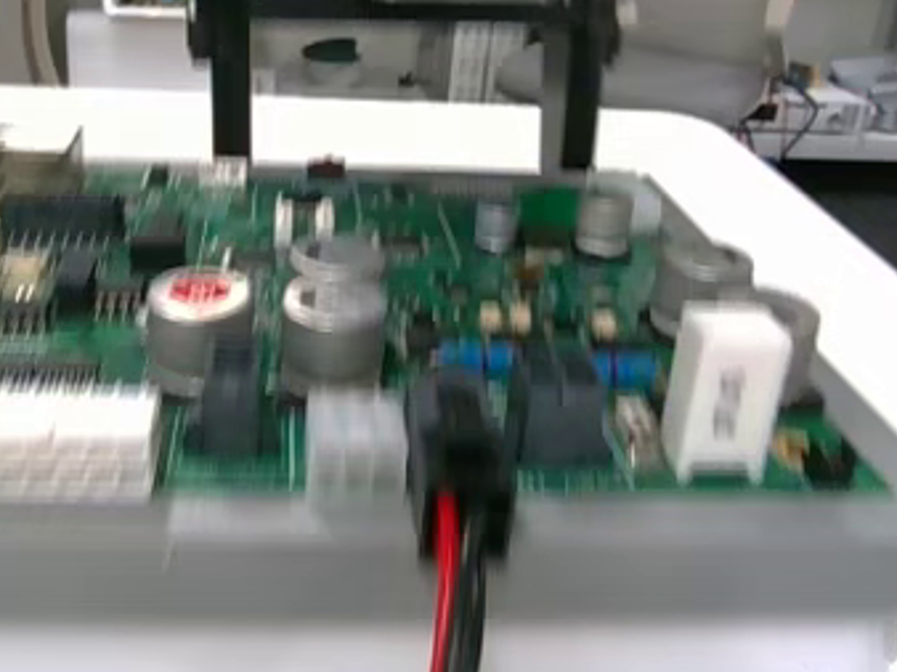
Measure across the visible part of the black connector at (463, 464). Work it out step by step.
Physical size ~ 1.5 cm
Opposite edges: (409, 467), (509, 463)
Size in pixels = sqrt((509 - 409)**2 + (467 - 463)**2) = 100 px
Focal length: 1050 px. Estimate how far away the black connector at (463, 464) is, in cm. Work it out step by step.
Distance from the camera = focal length * physical size / size in pixels = 1050 * 1.5 / 100 = 15.8 cm
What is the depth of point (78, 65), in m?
2.544
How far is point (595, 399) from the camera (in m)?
0.163
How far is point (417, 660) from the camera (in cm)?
15.7
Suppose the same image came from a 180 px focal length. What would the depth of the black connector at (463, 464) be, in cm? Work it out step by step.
Distance from the camera = focal length * physical size / size in pixels = 180 * 1.5 / 100 = 2.7 cm
